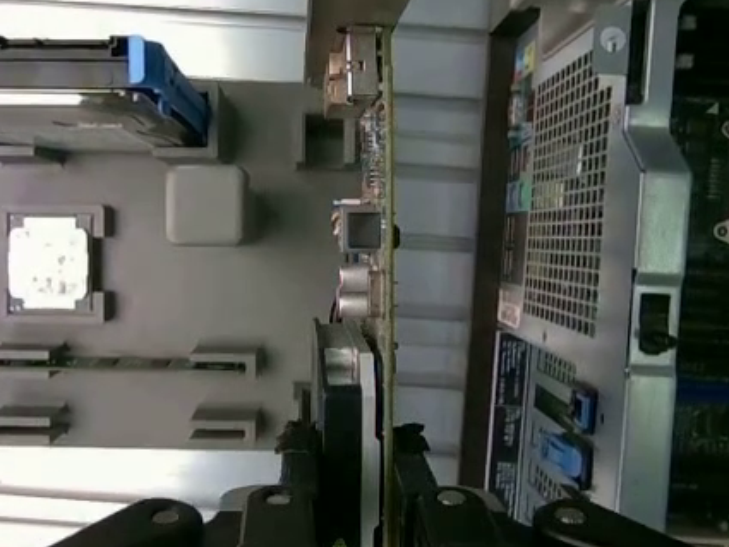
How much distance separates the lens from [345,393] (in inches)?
5.47

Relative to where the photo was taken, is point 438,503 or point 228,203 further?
point 228,203

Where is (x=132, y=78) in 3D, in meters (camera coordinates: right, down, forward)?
(-0.076, -0.064, 0.214)

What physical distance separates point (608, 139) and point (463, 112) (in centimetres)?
14.7

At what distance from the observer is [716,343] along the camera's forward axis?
385 millimetres

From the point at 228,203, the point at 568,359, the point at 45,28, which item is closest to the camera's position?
the point at 228,203

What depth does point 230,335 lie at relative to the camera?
1.248ft

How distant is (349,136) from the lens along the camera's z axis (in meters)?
0.340

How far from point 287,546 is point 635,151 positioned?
0.188 metres

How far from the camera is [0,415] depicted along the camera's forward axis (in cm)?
35.5

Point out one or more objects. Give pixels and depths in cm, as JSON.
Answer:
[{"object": "gpu", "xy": [350, 376], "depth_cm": 14.4}]

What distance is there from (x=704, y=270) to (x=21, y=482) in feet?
1.332

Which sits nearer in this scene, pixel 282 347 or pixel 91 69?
pixel 91 69

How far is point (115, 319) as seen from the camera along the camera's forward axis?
0.375 meters

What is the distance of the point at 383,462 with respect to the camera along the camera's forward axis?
0.455ft

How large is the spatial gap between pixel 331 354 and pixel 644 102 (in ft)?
0.520

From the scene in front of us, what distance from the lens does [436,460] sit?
1.295 feet

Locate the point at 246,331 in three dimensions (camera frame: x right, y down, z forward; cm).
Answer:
(-6.7, 3.3, 38.1)
